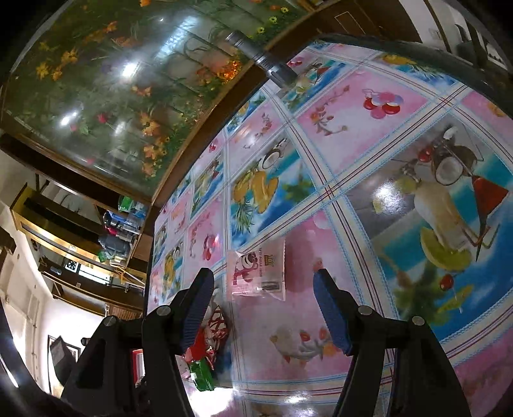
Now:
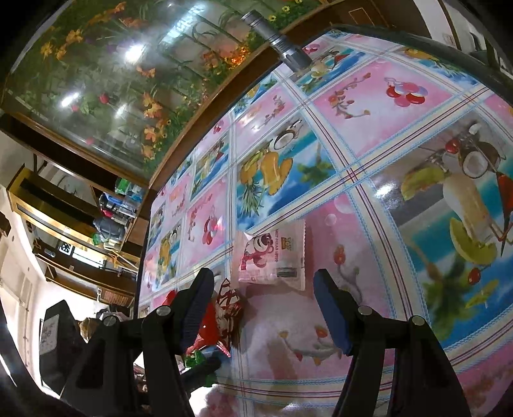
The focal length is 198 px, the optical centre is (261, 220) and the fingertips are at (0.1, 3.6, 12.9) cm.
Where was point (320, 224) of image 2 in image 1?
[301, 239]
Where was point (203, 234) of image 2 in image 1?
[202, 251]
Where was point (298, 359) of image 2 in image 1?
[286, 361]
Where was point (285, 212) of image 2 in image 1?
[270, 230]
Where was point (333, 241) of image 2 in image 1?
[312, 254]
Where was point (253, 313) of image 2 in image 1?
[246, 322]
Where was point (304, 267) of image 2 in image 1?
[284, 280]
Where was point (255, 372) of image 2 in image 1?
[251, 374]
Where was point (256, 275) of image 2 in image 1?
[245, 288]
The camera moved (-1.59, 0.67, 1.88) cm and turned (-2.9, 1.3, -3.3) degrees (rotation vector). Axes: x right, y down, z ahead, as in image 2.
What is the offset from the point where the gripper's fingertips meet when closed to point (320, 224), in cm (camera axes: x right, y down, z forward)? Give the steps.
Same point in image 1: (301, 239)
Lens distortion: small
Without the rotation = (301, 239) rotated by (2.9, -1.3, 3.3) degrees = (295, 231)
Disparity in x = 295 - 320 = -25 px
Pixels from centre = 295 - 261 = 34 px
Depth = (focal length * move right - pixels from centre * move ahead) / disparity = (198 * (-1.59) - 34 * 1.88) / (-25) = (-314.82 - 63.92) / (-25) = -378.74 / (-25) = 15.1 cm
Right of the camera ~ 4.7 cm
Down from the camera ~ 0.3 cm
Offset = (right, down, depth) - fingertips = (4.7, 0.3, 15.1) - (0.1, 3.6, 12.9) = (4.6, -3.3, 2.2) cm
Between the fingers? no
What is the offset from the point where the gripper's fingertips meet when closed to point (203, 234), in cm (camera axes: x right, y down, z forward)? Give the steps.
Same point in image 1: (202, 251)
Lens distortion: small
Without the rotation = (202, 251) rotated by (2.9, -1.3, 3.3) degrees = (196, 237)
Disparity in x = 196 - 203 = -7 px, too small to triangulate
Estimated depth ~ 28.5 cm
Right of the camera ~ -8.8 cm
Down from the camera ~ 2.0 cm
Offset = (right, down, depth) - fingertips = (-8.8, 2.0, 28.5) - (0.1, 3.6, 12.9) = (-8.9, -1.6, 15.6) cm
Between the fingers? no
